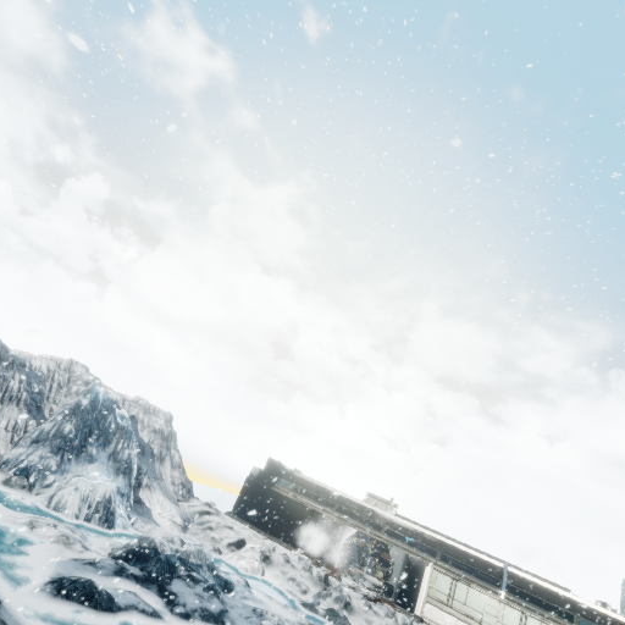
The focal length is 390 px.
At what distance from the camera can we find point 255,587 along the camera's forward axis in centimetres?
1925

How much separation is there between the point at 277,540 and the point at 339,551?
14.3ft

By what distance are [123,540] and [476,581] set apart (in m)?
19.6

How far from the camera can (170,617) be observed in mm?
11560

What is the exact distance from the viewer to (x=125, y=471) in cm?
2181

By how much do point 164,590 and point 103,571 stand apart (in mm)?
2040

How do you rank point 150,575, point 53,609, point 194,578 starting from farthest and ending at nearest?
point 194,578 → point 150,575 → point 53,609

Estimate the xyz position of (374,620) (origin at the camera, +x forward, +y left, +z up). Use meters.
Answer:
(19.61, -3.08, -15.61)

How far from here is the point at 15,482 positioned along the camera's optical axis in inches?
644

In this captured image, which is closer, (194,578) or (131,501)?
(194,578)

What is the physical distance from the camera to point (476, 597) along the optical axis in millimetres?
22066

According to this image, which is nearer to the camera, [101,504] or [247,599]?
[247,599]

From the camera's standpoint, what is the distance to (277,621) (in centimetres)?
1445

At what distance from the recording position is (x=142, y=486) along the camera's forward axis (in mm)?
22996

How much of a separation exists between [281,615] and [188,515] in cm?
1032

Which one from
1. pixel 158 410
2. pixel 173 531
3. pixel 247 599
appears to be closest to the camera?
pixel 247 599

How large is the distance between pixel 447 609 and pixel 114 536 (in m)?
18.6

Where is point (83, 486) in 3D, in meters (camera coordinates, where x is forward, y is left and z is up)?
(17.23, 10.23, -7.86)

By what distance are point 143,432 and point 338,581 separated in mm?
15956

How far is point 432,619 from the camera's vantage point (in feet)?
72.8

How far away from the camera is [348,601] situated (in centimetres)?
2007

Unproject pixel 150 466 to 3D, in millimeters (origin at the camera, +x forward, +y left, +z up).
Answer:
(25643, 10736, -10372)

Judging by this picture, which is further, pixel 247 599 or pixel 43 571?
pixel 247 599
